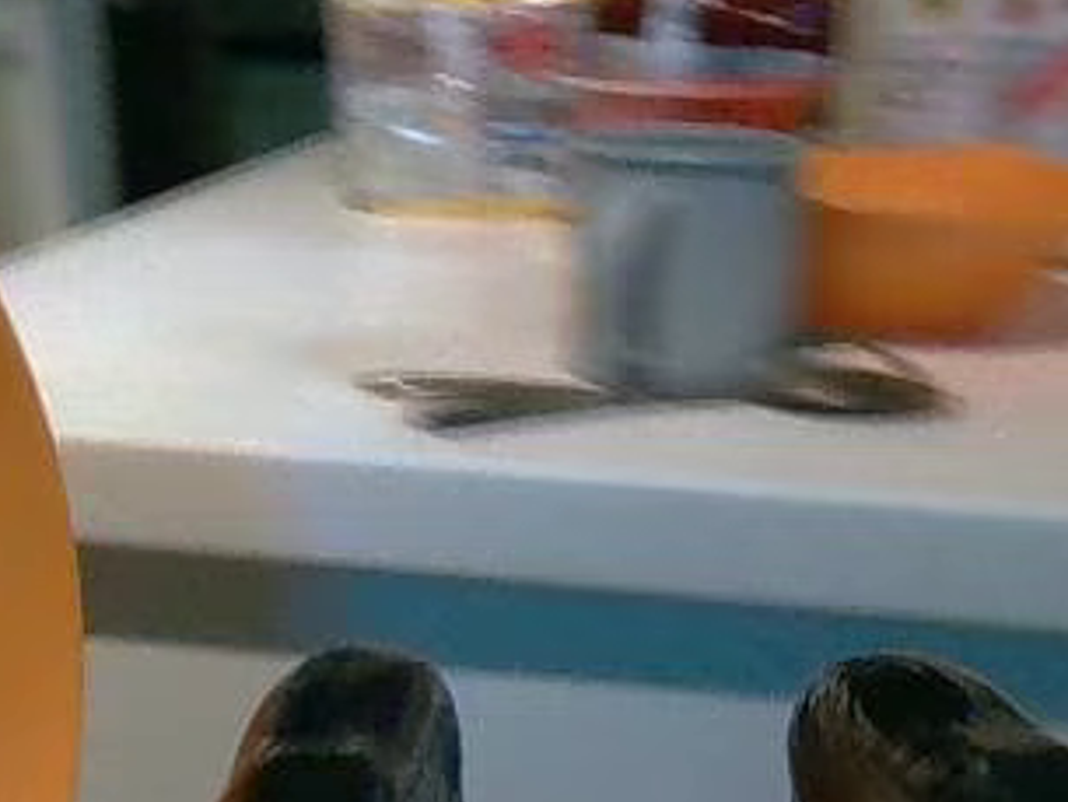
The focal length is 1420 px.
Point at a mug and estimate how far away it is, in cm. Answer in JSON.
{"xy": [691, 222], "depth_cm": 43.3}
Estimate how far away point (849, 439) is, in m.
0.41
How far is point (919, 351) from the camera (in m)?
0.50
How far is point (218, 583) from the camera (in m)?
0.40
